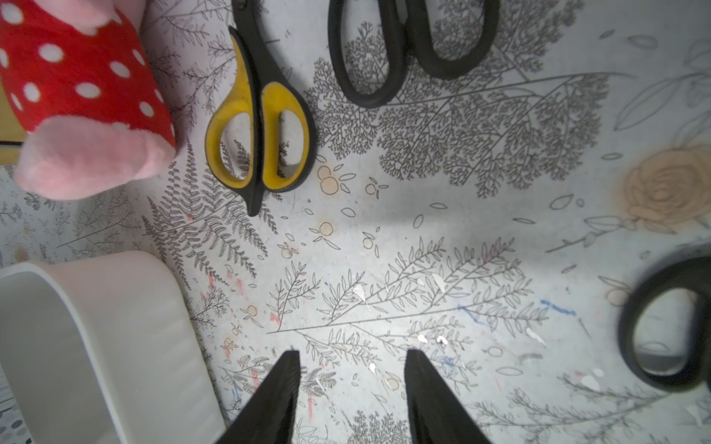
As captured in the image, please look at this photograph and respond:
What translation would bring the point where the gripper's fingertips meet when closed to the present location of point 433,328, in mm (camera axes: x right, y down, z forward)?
(44, 4, 41)

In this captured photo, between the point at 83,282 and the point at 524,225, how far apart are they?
9.65 inches

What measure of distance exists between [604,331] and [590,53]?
107 millimetres

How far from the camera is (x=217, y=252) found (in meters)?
0.18

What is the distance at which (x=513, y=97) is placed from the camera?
0.10 metres

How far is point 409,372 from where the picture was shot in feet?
0.30

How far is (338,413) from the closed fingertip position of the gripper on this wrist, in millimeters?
106

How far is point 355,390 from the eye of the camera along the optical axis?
0.535ft

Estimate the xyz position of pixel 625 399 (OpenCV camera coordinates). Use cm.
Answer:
(12.2, 7.4, 11.1)

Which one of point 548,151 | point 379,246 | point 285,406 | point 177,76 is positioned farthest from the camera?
point 177,76

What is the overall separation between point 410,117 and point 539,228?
0.246 feet

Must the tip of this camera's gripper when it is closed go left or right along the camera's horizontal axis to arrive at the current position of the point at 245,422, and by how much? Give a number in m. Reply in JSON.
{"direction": "left", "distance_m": 0.027}

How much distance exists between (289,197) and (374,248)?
6.1cm

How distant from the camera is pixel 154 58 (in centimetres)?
17.2

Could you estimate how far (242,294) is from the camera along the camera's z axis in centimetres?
18.4

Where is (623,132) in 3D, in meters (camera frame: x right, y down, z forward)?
(0.104, -0.032, 0.095)

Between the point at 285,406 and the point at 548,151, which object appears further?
the point at 548,151

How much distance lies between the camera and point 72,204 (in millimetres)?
245

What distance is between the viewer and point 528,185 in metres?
0.11

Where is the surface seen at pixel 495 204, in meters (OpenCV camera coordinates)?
(0.066, -0.007, 0.115)

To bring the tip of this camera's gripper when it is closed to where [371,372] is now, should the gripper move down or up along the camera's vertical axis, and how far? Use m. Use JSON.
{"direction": "down", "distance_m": 0.037}

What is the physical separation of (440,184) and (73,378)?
0.37 metres

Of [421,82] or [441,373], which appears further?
[441,373]

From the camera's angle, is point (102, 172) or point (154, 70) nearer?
point (102, 172)

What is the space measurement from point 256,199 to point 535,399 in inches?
7.01

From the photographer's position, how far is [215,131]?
148 millimetres

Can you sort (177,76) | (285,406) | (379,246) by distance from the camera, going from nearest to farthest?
(285,406)
(379,246)
(177,76)
